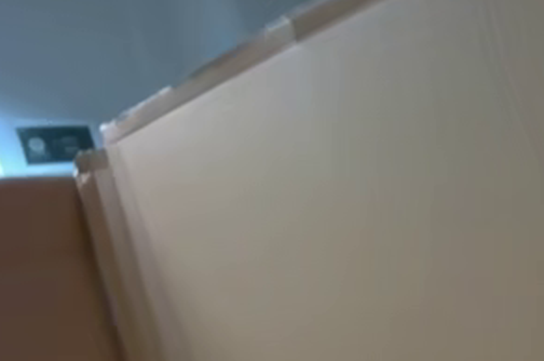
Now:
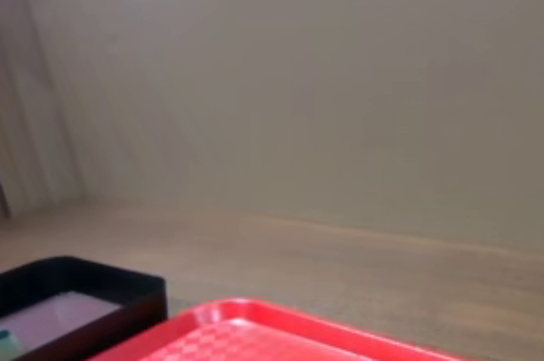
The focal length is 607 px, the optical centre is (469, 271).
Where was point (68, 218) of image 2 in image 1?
out of view
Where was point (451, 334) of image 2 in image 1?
out of view
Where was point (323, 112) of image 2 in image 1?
out of view
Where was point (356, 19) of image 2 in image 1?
out of view
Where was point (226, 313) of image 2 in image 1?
out of view
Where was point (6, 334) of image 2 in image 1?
out of view
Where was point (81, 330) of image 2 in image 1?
out of view
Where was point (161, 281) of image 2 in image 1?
out of view
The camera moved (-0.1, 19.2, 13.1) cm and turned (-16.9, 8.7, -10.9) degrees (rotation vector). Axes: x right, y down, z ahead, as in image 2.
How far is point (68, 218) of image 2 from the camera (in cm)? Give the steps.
Same point in image 1: out of view, so can't triangulate
Depth by eye: about 85.4 cm
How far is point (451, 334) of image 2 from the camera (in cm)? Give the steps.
Same point in image 1: out of view, so can't triangulate
Depth by eye: about 51.4 cm
